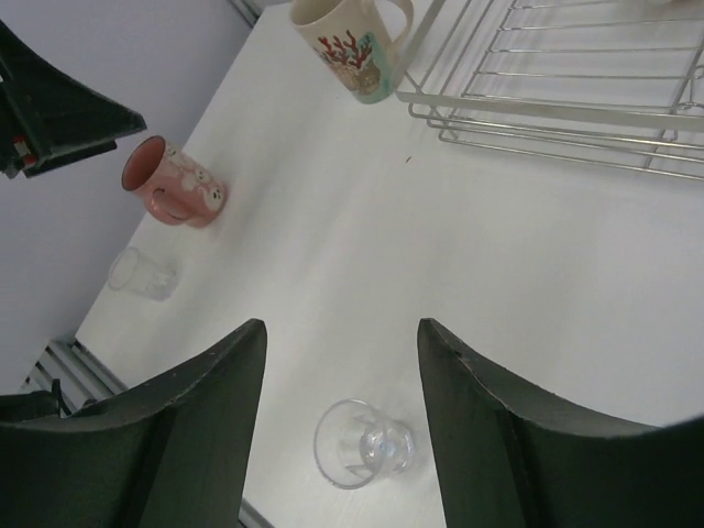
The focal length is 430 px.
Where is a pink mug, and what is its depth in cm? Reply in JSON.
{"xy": [179, 191], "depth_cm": 58.2}
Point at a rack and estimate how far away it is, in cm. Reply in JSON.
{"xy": [583, 81], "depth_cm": 41.6}
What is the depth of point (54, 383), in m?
0.641
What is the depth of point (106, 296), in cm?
71.9
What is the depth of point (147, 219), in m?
0.748
